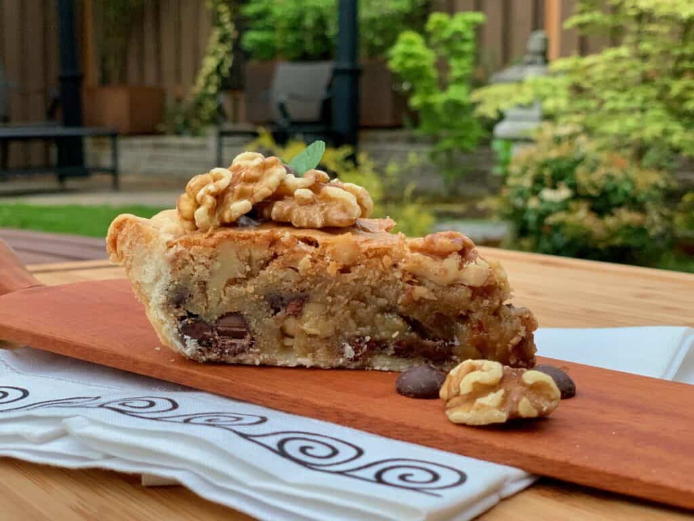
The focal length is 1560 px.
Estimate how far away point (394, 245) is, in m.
0.47
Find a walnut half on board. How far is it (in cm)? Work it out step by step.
Pixel: (497, 393)
Edge pixels: (440, 392), (559, 395)
Size in the image = √((559 − 440)² + (395 − 392)²) = 119 px
Physical size ≈ 3.1 cm
Depth = focal length × physical size / size in the image = 1560 × 3.1 / 119 = 40.6 cm
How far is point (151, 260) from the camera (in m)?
0.47
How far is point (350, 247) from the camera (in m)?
0.47
